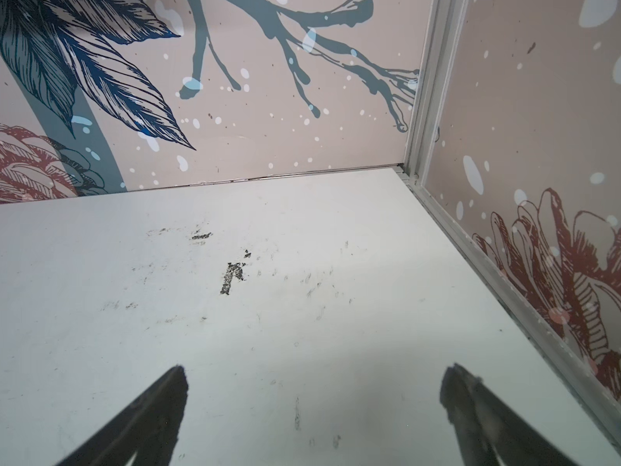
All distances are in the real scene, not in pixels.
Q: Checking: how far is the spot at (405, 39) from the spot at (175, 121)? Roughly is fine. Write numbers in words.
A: Forty-one centimetres
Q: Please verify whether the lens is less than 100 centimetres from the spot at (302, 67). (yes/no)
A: Yes
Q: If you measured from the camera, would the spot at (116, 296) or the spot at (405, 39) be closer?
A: The spot at (116, 296)
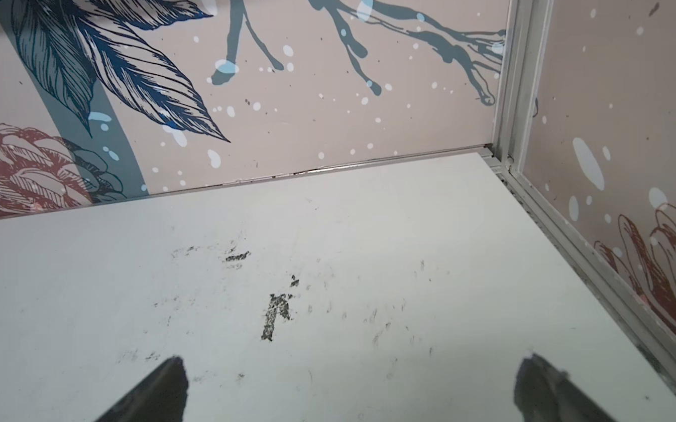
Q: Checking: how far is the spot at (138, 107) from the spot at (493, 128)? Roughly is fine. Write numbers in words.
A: Fifty-three centimetres
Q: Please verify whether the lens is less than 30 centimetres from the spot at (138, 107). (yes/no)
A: No
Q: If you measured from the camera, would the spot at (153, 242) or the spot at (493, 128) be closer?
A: The spot at (153, 242)
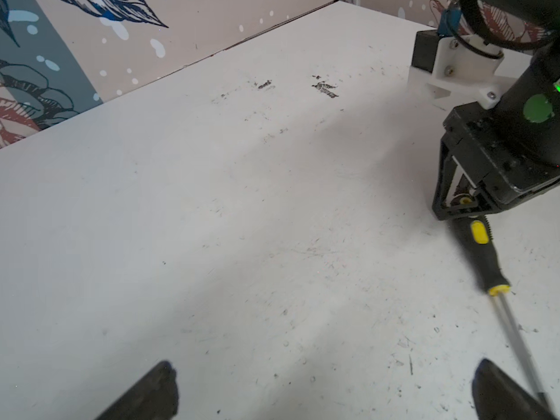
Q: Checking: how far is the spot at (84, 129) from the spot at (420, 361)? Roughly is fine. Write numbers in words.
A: Forty-six centimetres
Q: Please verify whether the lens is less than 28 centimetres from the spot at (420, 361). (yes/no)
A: Yes
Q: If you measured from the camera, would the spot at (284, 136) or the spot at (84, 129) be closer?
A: The spot at (284, 136)
